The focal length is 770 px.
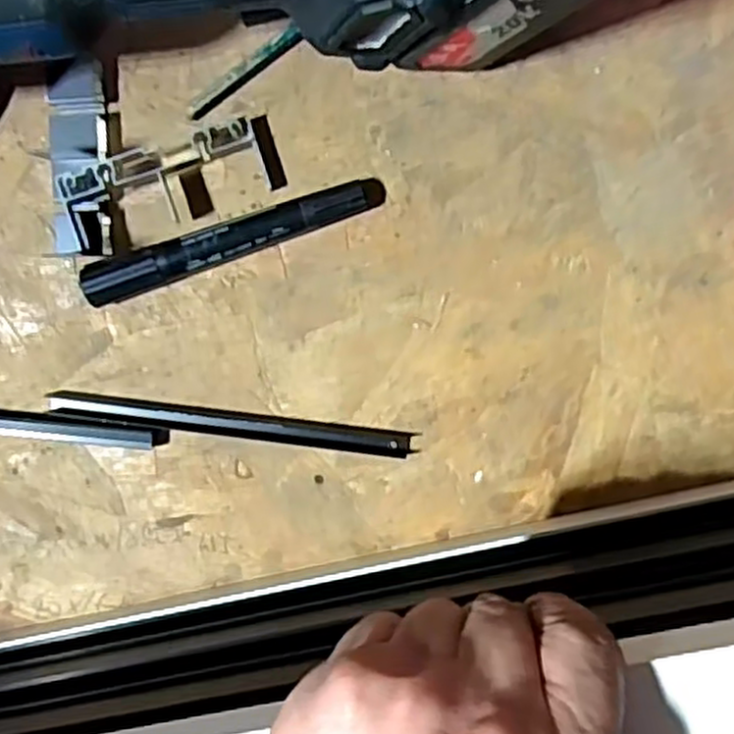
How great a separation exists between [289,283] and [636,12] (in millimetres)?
196

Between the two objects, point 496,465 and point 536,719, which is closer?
point 536,719

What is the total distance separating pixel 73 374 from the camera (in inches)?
15.02

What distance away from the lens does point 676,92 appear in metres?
0.345

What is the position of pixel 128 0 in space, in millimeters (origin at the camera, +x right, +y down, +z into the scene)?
(-88, -136, 277)

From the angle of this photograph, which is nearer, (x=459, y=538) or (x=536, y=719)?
(x=536, y=719)

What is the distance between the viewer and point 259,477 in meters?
0.380

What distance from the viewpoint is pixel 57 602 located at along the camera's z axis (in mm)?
395

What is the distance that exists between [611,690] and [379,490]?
0.173m

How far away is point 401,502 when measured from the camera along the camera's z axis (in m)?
0.377

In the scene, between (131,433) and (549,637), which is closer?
(549,637)

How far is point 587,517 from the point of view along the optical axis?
1.221ft

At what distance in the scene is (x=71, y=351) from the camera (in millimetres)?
379

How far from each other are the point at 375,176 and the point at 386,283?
1.97 inches

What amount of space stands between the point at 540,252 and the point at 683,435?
0.106 meters

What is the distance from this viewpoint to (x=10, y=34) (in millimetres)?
287

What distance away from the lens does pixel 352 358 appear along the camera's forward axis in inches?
14.50

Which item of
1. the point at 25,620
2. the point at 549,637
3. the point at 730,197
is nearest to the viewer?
the point at 549,637

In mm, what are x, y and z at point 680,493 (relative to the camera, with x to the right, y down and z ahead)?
(146, 58, 368)

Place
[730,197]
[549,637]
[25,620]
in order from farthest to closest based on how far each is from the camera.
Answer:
[25,620] → [730,197] → [549,637]

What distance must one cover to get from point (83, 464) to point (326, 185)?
0.608ft

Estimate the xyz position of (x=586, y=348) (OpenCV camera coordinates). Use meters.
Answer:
(0.101, -0.009, 0.362)

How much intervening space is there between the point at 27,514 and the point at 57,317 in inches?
4.11
